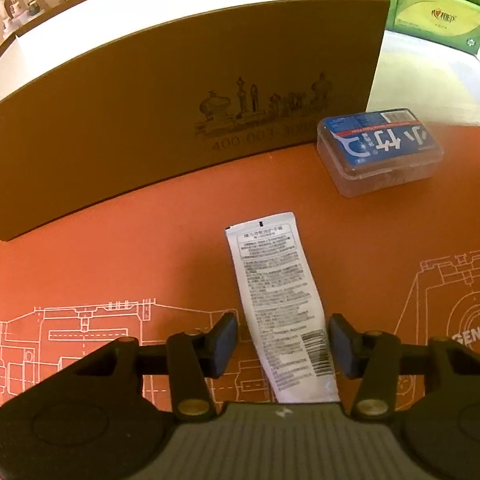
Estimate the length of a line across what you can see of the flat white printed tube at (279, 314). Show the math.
Real span ≈ 4.1 cm
Endpoints: (247, 322), (321, 304)
Apparent span = √((321 - 247)² + (322 - 304)²) = 76 px
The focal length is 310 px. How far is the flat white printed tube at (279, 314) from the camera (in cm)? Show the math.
Depth = focal length · real span / apparent span = 310 · 4.1 / 76 = 16.7 cm
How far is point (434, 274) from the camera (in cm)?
18.1
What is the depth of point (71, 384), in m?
0.057
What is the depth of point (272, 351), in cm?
15.0
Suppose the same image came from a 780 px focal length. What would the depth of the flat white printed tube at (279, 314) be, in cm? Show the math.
Depth = focal length · real span / apparent span = 780 · 4.1 / 76 = 42.1 cm
